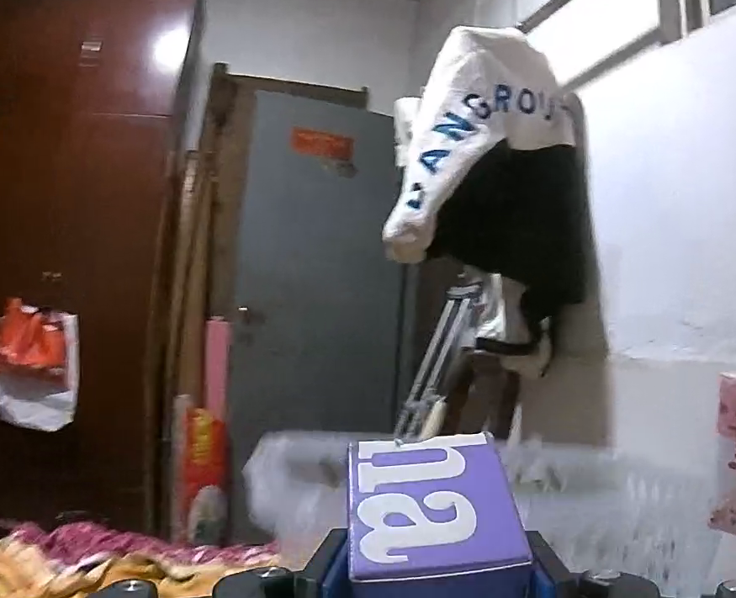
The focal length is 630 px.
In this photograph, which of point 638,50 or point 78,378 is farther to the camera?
point 78,378

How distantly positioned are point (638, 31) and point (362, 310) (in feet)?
5.901

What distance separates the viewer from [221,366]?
2.648m

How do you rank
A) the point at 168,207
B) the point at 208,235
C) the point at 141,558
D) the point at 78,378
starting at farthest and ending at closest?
the point at 208,235
the point at 168,207
the point at 78,378
the point at 141,558

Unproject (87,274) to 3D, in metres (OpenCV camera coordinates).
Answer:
(-1.058, -0.123, 2.211)

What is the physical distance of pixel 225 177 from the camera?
2.794 m

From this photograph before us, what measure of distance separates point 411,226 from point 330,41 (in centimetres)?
213.7

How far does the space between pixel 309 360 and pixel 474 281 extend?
3.444 feet

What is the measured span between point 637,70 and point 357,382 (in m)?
1.867

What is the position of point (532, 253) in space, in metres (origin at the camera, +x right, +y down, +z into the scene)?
(0.361, -0.106, 1.365)

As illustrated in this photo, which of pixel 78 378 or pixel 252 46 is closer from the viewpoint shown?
pixel 78 378

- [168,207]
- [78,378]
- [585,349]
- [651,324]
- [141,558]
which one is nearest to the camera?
[141,558]

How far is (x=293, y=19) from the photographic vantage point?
9.862 ft

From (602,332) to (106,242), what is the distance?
1788 mm

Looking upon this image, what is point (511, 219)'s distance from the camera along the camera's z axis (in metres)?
1.365

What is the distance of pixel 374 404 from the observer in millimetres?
2789

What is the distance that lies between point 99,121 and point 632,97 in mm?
1907

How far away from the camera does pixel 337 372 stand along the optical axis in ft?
9.046

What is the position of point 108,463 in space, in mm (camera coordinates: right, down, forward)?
(-992, 585, 2173)

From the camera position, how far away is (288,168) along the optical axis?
2738 millimetres

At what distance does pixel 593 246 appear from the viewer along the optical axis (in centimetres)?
140.6

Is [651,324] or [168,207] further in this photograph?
[168,207]

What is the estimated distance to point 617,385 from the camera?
1.250 metres
